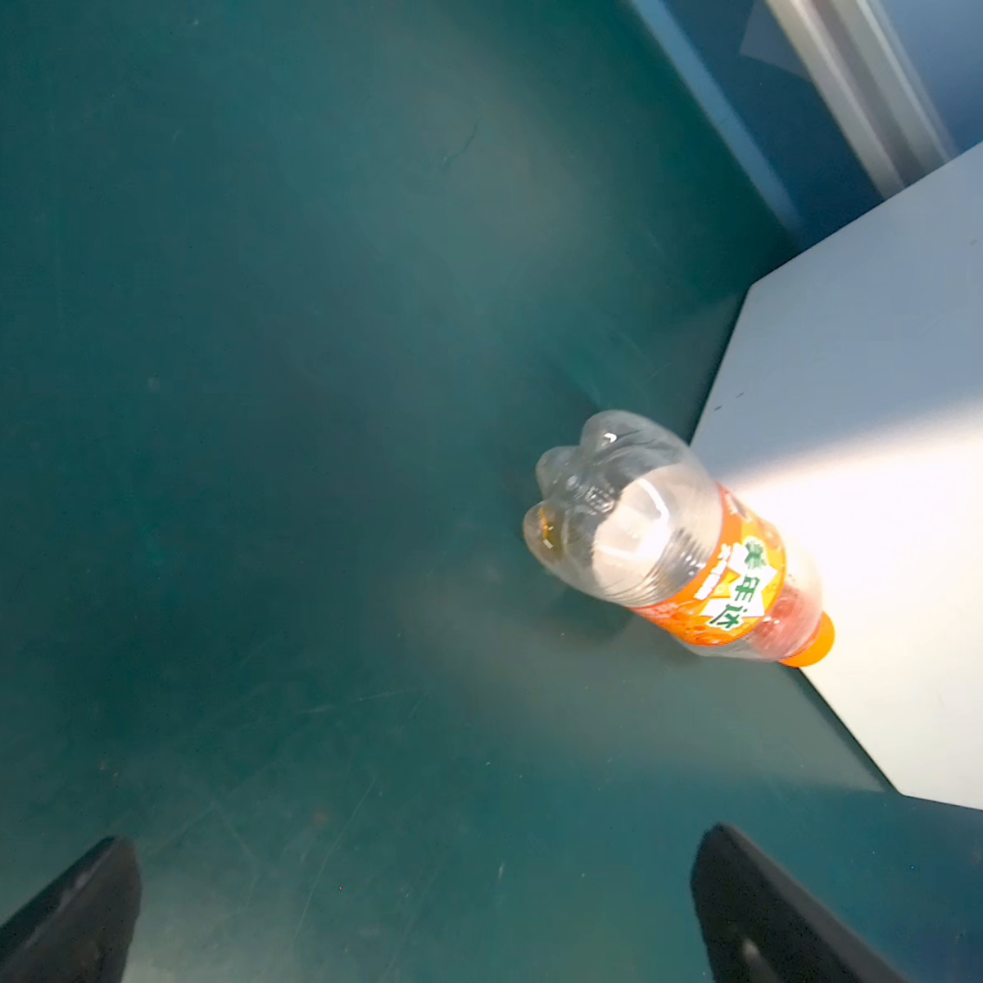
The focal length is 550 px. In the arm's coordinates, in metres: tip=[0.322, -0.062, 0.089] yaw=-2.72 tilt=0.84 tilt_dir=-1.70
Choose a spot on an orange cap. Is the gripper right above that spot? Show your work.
Orange cap: pixel (812, 653)
Where the gripper would land: (273, 768)
Error right in the picture ~ 0.216 m
Error up in the picture ~ 0.029 m
Picture right, in the arm's axes = (cos(yaw), sin(yaw)) = (cos(-2.72), sin(-2.72)) = (-0.912, -0.409)
Picture up, in the arm's axes = (-sin(yaw), cos(yaw)) = (0.409, -0.912)
Move = error right * picture right + error up * picture up = 0.216 * (-0.912, -0.409) + 0.029 * (0.409, -0.912) = (-0.185, -0.115) m
Target = tip + move = (0.322, -0.062) + (-0.185, -0.115) = (0.137, -0.177) m
Distance to move = sqrt((-0.185)**2 + (-0.115)**2) = 0.218 m
Lined up (within 0.02 m)? 0.218 >= 0.02, so no
